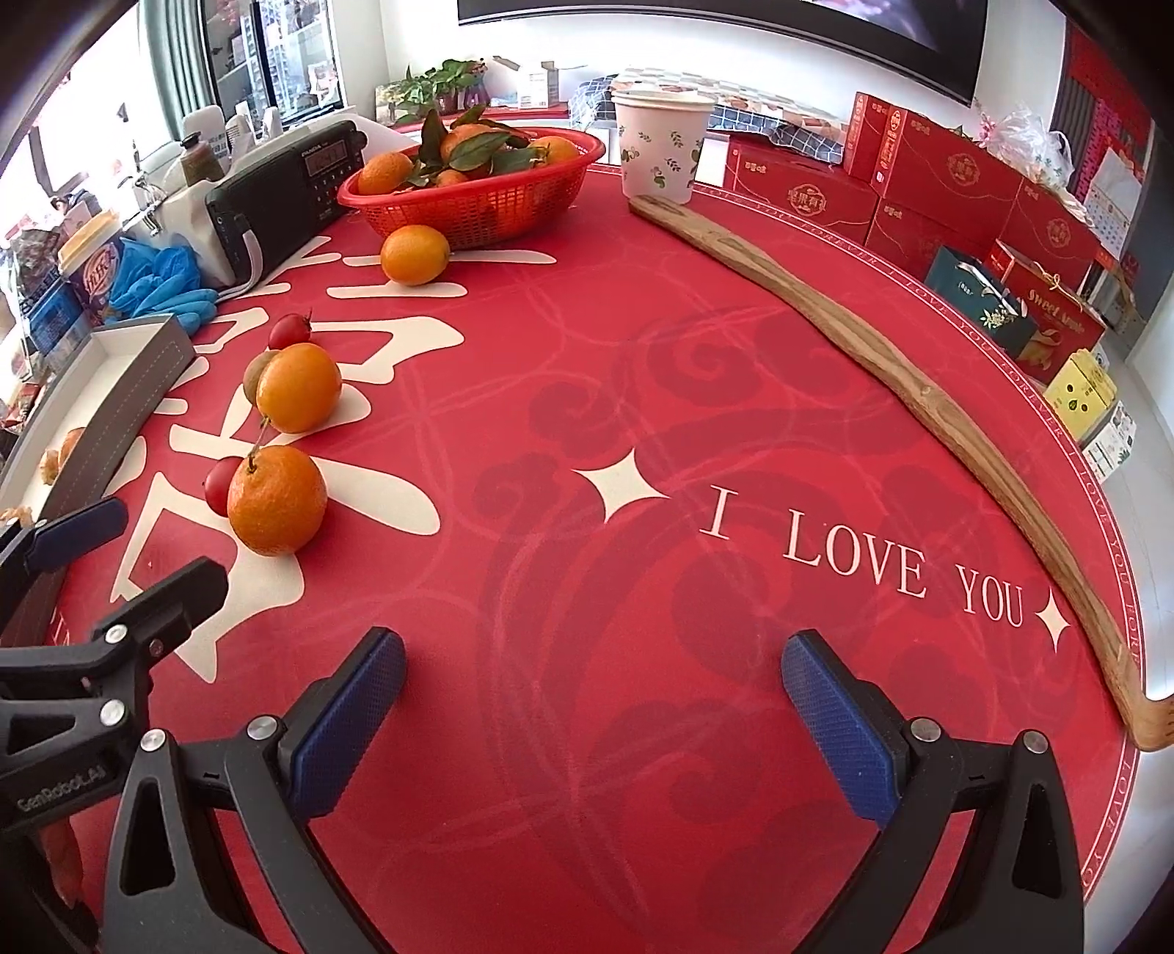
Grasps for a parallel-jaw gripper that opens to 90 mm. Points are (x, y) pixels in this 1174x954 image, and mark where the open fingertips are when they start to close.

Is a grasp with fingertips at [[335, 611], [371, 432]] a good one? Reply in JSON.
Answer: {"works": false, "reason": "slips"}

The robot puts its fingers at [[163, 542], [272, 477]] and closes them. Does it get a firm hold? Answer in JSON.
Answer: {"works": false, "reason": "finger_hits_object"}

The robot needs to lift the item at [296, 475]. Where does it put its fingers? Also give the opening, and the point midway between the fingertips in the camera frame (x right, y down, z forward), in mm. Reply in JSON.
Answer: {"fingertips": [[238, 583], [347, 455]], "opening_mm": 58, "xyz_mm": [-98, 5, 124]}

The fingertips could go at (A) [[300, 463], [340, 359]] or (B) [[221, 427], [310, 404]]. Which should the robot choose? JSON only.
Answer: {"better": "A", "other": "finger_hits_object"}

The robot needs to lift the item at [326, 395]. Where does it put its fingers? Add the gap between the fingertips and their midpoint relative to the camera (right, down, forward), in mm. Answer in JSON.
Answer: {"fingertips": [[248, 456], [367, 368]], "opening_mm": 60, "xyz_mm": [-112, -36, 149]}

